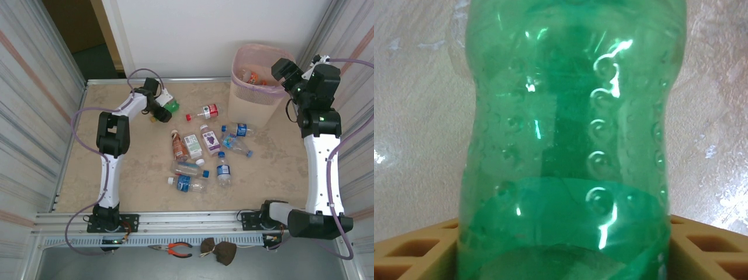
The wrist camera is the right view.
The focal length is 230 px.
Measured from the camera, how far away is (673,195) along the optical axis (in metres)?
0.10

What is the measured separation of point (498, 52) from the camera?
87 millimetres

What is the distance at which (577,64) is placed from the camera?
8.3 centimetres

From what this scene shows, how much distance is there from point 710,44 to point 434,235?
0.14 metres

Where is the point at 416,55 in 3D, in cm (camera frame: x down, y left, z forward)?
(-3.9, 6.5, 10.4)

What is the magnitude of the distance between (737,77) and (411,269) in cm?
14.0

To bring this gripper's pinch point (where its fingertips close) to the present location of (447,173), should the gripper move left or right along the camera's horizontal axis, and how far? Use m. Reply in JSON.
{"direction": "left", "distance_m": 0.052}

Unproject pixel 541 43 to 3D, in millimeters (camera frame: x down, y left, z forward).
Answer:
(-34, 6, 82)

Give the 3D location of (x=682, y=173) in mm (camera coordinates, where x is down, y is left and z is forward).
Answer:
(16, -57, 103)

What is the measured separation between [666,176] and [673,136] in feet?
0.06

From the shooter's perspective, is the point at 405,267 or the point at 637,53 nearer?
the point at 405,267

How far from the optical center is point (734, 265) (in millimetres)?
57

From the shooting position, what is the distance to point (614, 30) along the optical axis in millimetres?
87

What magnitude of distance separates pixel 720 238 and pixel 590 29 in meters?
0.08

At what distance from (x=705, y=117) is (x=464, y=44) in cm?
11.5

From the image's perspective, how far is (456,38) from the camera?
0.340 feet

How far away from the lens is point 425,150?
0.10 metres

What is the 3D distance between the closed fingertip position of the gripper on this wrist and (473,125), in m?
0.06

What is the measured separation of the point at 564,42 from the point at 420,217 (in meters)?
0.10

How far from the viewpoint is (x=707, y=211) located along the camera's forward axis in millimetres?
104

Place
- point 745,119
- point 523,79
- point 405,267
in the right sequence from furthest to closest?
point 745,119
point 523,79
point 405,267

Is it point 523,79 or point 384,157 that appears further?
point 384,157

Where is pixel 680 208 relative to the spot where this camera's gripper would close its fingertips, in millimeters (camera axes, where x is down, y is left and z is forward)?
(-2, -55, 10)

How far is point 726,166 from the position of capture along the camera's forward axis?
0.338 feet

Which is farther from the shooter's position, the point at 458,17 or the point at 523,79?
the point at 458,17

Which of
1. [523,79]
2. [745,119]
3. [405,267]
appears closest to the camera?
[405,267]
